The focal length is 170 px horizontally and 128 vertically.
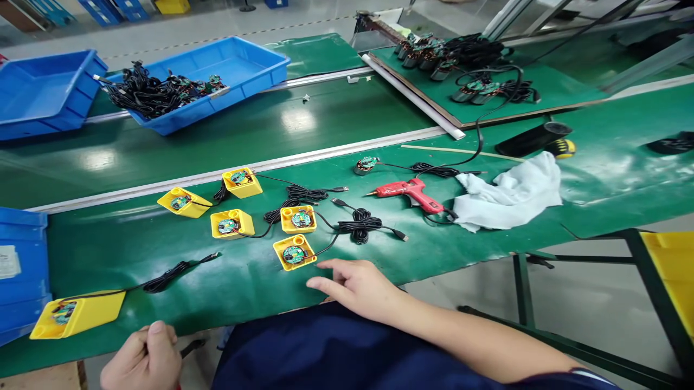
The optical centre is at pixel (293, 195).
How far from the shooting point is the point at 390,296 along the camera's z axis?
0.736 ft

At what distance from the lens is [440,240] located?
346 mm

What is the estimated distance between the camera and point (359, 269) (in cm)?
24.3

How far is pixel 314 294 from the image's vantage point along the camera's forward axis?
1.033ft

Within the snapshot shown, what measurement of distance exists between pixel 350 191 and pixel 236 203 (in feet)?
0.92

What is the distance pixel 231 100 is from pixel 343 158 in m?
0.46

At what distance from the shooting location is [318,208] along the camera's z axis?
0.40 metres

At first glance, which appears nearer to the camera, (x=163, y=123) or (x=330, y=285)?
(x=330, y=285)

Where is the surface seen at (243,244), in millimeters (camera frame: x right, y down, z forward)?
(-108, 140, 373)

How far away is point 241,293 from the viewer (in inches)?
12.70

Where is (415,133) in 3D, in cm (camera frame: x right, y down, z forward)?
(34.5, -23.4, 48.5)

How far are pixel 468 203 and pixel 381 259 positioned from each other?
23.5 cm

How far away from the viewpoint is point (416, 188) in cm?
37.5

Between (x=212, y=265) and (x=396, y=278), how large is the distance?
0.36m

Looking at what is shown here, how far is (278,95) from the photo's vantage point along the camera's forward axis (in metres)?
0.62

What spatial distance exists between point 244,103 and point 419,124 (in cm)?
59.6

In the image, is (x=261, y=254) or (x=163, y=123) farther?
(x=163, y=123)

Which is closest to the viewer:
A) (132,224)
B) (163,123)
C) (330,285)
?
(330,285)

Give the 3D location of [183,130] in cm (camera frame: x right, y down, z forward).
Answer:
(-37.0, -29.2, 57.9)

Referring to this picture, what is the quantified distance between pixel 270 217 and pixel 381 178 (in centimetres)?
29.6

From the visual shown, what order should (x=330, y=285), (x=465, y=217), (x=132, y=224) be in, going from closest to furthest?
(x=330, y=285) → (x=465, y=217) → (x=132, y=224)

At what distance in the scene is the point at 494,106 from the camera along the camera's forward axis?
0.45m
